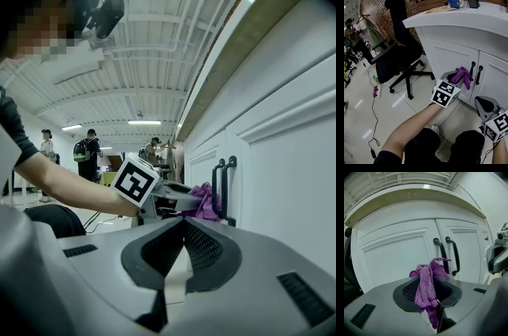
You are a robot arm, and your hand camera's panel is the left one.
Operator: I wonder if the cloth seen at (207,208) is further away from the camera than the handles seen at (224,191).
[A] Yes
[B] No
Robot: A
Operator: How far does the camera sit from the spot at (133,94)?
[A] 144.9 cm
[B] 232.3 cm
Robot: B
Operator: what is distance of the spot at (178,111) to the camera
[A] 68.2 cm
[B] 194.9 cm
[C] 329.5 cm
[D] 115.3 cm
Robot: C
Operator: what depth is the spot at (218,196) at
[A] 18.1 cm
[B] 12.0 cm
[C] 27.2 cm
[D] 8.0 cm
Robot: A
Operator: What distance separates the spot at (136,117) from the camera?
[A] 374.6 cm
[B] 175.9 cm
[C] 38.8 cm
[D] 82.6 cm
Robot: A
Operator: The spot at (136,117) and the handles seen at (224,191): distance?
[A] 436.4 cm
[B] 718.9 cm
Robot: A
